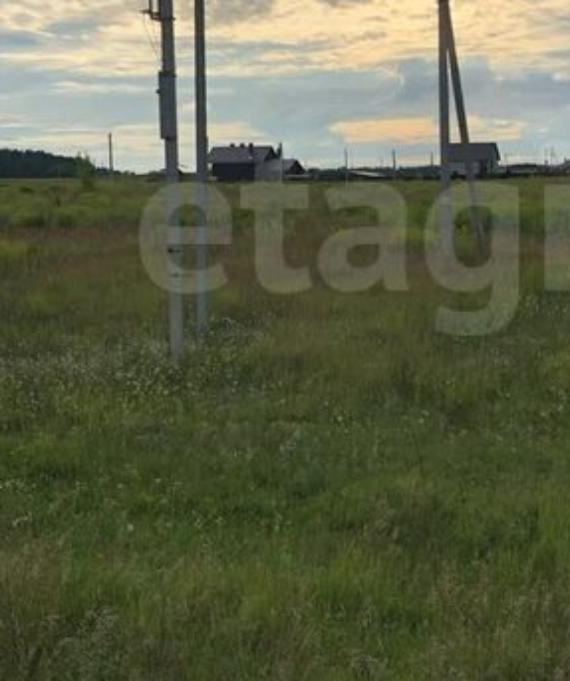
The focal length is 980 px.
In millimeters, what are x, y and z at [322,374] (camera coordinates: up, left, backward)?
(-381, -436, -11128)

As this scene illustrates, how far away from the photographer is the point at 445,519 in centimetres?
656

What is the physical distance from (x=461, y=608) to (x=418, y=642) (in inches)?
15.1

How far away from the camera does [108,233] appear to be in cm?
2931

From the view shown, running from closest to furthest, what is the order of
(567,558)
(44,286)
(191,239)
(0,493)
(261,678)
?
(261,678)
(567,558)
(0,493)
(44,286)
(191,239)

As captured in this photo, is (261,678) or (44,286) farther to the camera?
(44,286)

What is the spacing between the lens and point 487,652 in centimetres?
436

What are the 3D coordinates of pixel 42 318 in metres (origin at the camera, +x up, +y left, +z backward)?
(0.34, 3.71, -15.44)

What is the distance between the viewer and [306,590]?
5.25 m

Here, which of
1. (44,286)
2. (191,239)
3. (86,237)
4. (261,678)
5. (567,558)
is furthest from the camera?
(86,237)

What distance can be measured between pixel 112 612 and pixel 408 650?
4.81 ft

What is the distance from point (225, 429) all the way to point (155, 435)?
627 millimetres

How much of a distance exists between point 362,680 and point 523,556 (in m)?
2.09

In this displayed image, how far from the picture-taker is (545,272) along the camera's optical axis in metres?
19.0

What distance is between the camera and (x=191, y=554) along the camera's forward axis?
6085mm

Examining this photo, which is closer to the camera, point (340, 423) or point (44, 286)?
point (340, 423)

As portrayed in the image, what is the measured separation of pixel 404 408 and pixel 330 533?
3.62 metres

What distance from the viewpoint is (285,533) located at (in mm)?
6507

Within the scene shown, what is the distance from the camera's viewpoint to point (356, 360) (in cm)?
1158

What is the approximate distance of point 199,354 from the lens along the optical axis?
12485 mm

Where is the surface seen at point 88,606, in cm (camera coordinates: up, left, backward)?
(-134, 98, -507)

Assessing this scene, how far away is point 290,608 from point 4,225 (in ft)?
97.2

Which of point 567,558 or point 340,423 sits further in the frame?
point 340,423
